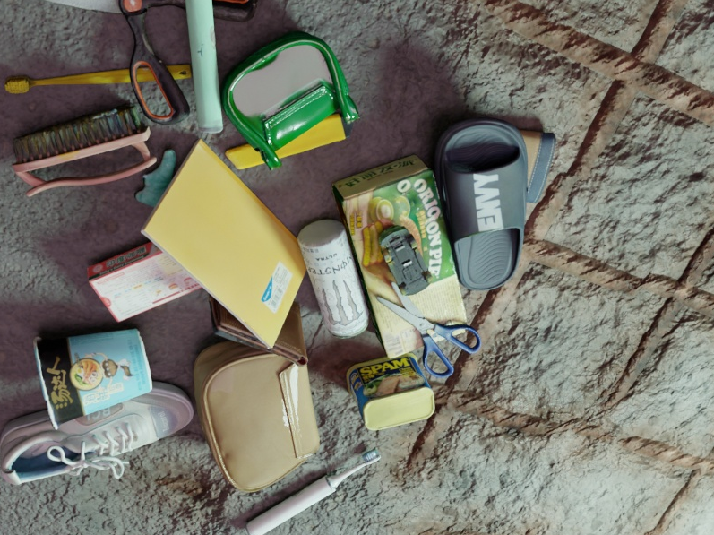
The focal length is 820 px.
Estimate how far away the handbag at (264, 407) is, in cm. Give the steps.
Opposite edges: (249, 347), (249, 492)
True size across the line of sight ≈ 18.7 cm
Size in the image = 492 − 347 = 145 px
Depth = focal length × true size ÷ size in the image = 820 × 18.7 ÷ 145 = 105.8 cm
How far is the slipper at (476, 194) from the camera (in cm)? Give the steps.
Opposite edges: (481, 118), (481, 290)
True size across the line of sight ≈ 20.5 cm
Size in the image = 290 − 118 = 172 px
Depth = focal length × true size ÷ size in the image = 820 × 20.5 ÷ 172 = 97.7 cm
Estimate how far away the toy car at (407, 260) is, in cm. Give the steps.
Opposite edges: (390, 226), (418, 292)
True size across the line of sight ≈ 8.4 cm
Size in the image = √((418 − 390)² + (292 − 226)²) = 72 px
Depth = focal length × true size ÷ size in the image = 820 × 8.4 ÷ 72 = 95.7 cm
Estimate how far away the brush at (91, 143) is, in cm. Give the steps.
Opposite edges: (12, 168), (150, 135)
True size across the line of sight ≈ 15.0 cm
Size in the image = √((150 − 12)² + (168 − 135)²) = 142 px
Depth = focal length × true size ÷ size in the image = 820 × 15.0 ÷ 142 = 86.6 cm
